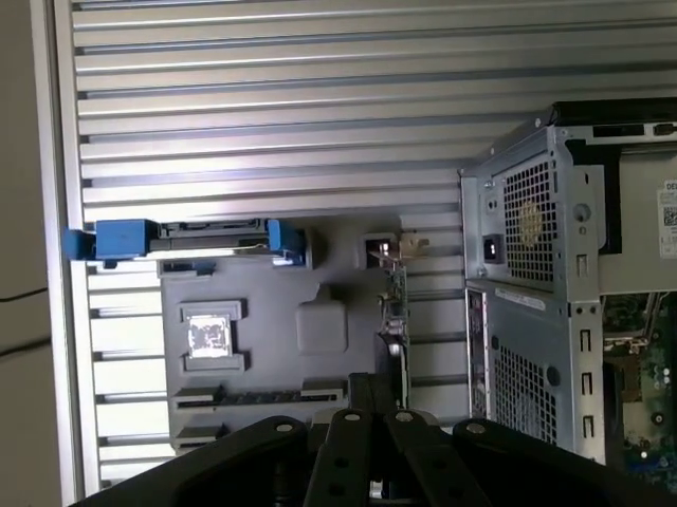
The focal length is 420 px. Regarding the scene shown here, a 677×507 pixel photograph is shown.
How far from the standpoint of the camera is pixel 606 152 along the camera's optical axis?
8.36 inches

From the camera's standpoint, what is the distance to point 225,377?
1.225 ft

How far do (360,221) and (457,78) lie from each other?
156mm

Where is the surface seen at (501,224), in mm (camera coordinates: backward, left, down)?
(-320, -125, -26)

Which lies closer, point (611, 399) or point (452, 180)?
point (611, 399)

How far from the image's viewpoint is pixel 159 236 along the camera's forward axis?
22.6 cm

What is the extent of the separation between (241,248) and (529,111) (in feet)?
0.980

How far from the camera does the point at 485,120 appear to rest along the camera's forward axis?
1.232 ft

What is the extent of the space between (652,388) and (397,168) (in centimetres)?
30.3

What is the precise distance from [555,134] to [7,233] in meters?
1.398

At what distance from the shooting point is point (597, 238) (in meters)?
0.209

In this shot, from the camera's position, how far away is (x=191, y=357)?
0.364 metres

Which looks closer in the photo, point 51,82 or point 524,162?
point 524,162

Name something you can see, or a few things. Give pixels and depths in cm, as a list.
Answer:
- fixture (266, 286): 37.0 cm

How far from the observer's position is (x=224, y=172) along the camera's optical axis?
0.377 m

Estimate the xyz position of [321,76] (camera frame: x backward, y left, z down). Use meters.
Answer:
(-0.375, 0.016, -0.164)

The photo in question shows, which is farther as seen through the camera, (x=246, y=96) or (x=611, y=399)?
(x=246, y=96)

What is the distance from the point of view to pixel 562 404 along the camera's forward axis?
219 millimetres
